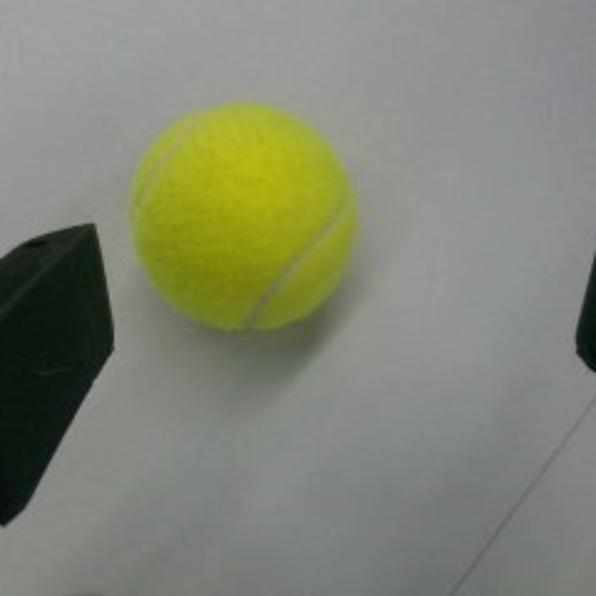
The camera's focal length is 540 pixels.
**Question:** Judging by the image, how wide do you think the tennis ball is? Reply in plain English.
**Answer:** The real width of the tennis ball is roughly 2.4 in.

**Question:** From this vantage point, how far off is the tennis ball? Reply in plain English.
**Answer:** From the viewpoint of this photo, the tennis ball is 5.2 in away.

